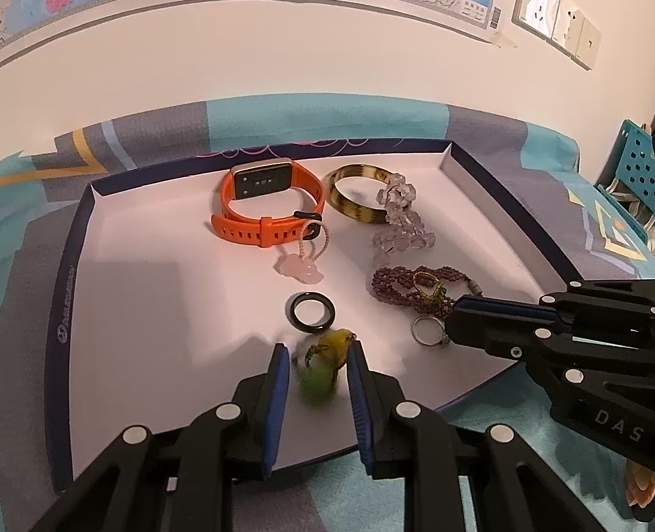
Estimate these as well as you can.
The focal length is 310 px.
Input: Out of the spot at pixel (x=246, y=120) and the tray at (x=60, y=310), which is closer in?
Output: the tray at (x=60, y=310)
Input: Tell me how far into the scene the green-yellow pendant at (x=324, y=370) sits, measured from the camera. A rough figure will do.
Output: around 128 millimetres
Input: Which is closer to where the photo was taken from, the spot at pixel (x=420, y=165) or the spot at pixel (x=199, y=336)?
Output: the spot at pixel (x=199, y=336)
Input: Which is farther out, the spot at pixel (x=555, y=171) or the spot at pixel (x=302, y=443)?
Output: the spot at pixel (x=555, y=171)
